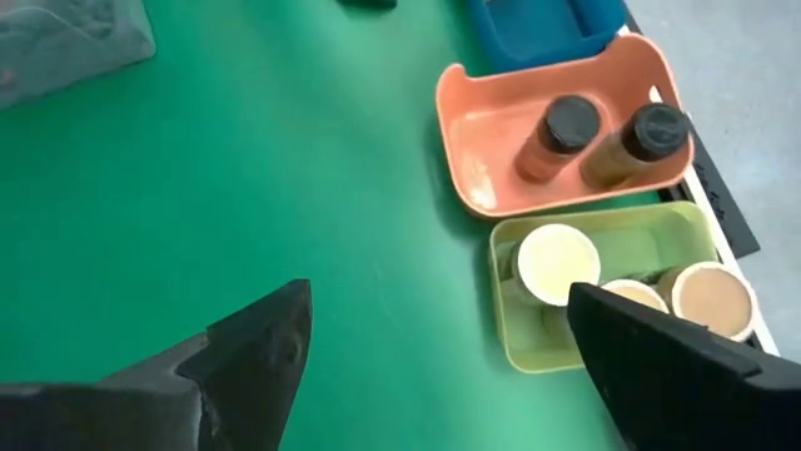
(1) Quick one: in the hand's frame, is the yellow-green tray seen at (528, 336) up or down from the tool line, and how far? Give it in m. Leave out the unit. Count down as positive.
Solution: 0.180
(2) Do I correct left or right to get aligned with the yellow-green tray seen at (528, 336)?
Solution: right
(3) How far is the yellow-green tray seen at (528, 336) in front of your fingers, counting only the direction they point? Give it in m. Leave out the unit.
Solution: 0.231
